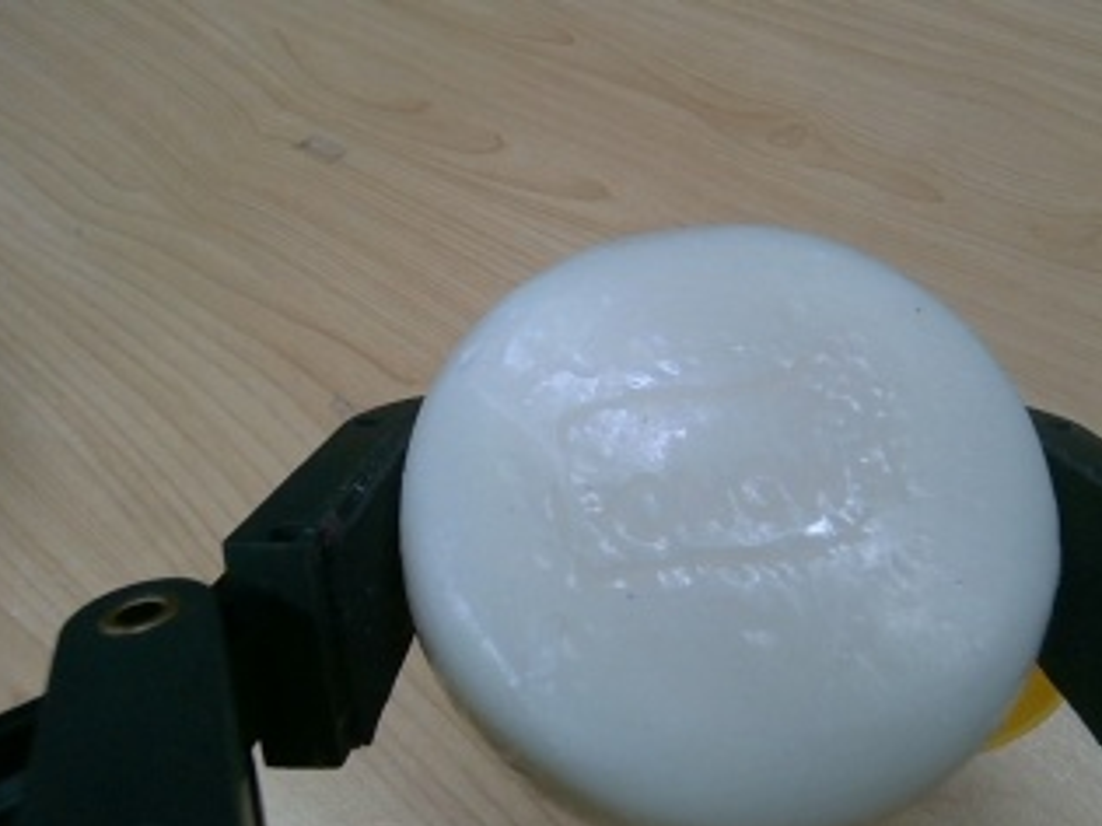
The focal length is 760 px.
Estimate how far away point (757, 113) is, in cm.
28.0
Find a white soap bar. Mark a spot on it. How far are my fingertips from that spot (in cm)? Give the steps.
Where the fingertips would meet: at (699, 464), depth ≈ 11.2 cm
White soap bar: at (729, 512), depth ≈ 6.9 cm
Forward = object depth − fingertip depth = 6.9 − 11.2 = -4.3 cm
Right of the fingertips ≈ -0.1 cm
Down from the fingertips ≈ 0.2 cm
Distance = √(forward² + right² + down²) = √((-4.3)² + (-0.1)² + 0.2²) = 4.3 cm
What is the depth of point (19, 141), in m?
0.312
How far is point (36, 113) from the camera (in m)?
0.320
